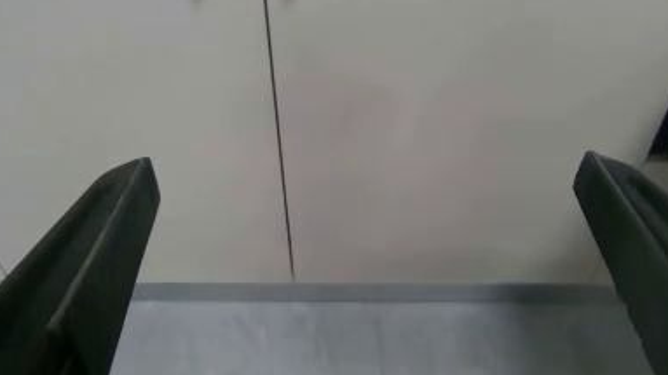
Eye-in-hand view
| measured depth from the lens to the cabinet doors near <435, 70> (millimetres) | 575 |
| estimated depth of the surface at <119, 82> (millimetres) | 577 |
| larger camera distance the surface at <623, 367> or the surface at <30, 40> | surface at <623, 367> |
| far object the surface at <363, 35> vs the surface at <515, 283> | surface at <515, 283> |
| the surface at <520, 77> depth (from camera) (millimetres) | 583 |
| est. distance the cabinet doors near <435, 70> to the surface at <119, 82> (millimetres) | 319 |
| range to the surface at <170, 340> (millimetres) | 869 |
